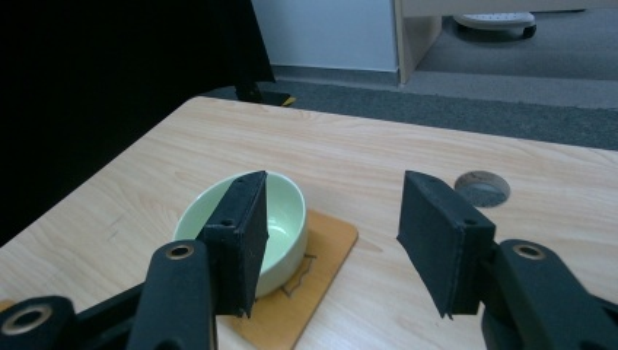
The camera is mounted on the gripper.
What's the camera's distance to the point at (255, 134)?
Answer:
48 cm
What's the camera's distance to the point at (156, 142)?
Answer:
55 cm
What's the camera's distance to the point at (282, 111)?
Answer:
52 cm
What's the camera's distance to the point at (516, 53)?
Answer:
148 cm
